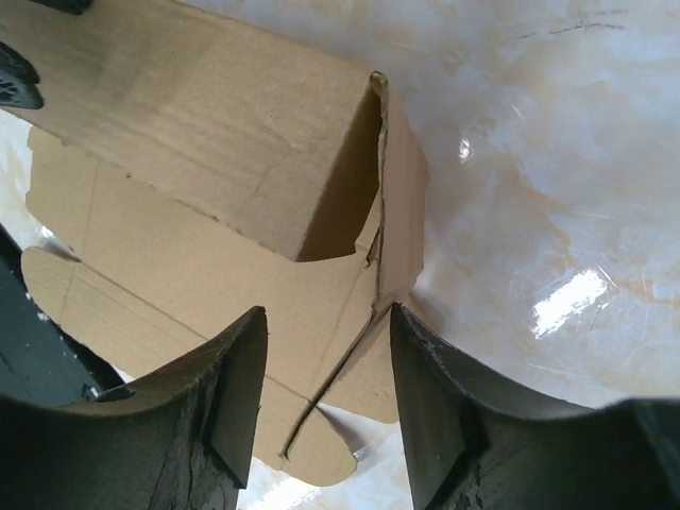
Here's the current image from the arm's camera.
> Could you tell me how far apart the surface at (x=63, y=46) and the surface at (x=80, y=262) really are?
18.1 centimeters
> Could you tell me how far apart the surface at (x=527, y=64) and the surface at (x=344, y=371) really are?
15.8 centimeters
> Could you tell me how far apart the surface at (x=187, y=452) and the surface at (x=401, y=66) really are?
16.4 centimeters
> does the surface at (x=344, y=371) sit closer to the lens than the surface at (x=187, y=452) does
no
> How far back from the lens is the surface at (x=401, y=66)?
17.5 centimeters
